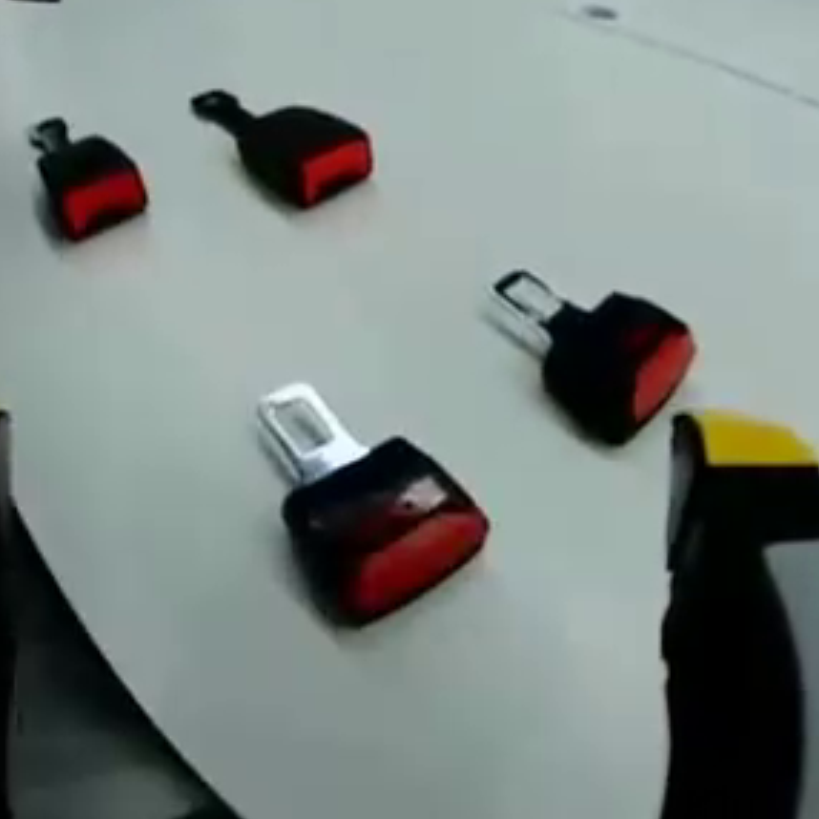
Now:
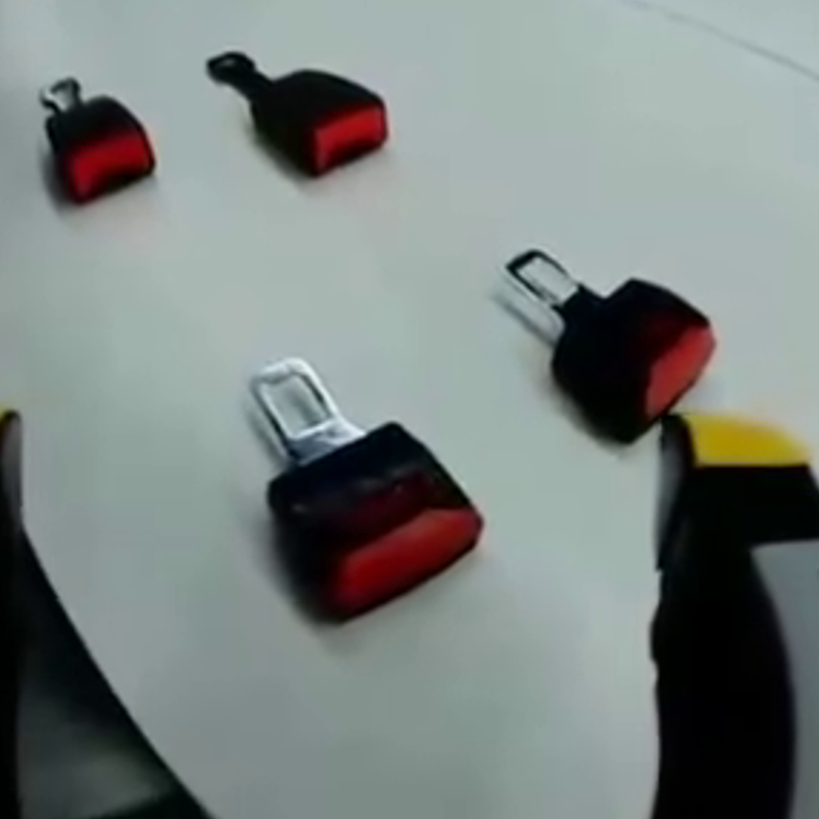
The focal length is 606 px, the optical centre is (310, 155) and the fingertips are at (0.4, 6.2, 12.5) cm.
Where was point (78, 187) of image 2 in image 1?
[73, 225]
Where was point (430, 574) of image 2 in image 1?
[442, 577]
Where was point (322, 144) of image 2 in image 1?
[309, 177]
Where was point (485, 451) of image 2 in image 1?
[486, 460]
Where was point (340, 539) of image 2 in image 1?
[354, 548]
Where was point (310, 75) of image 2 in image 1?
[295, 111]
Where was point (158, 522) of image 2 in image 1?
[175, 544]
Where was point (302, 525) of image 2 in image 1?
[318, 538]
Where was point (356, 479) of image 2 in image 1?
[365, 493]
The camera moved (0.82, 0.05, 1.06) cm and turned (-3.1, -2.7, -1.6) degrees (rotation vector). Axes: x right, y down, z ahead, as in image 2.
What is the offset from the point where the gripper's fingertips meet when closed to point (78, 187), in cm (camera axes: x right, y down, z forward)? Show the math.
Same point in image 1: (73, 225)
Lens distortion: too large to triangulate
Depth ≈ 29.1 cm
Right of the camera ≈ -11.7 cm
Down from the camera ≈ 1.6 cm
Offset = (right, down, depth) - fingertips = (-11.7, 1.6, 29.1) - (0.4, 6.2, 12.5) = (-12.1, -4.6, 16.6) cm
If I closed now, would that point be between the fingertips? no
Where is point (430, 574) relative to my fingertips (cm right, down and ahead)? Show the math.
Same point in image 1: (442, 577)
Lens distortion: too large to triangulate
Depth ≈ 13.7 cm
Right of the camera ≈ 3.4 cm
Down from the camera ≈ 11.6 cm
Offset = (right, down, depth) - fingertips = (3.4, 11.6, 13.7) - (0.4, 6.2, 12.5) = (3.0, 5.4, 1.2) cm
If I closed now, would that point be between the fingertips? no
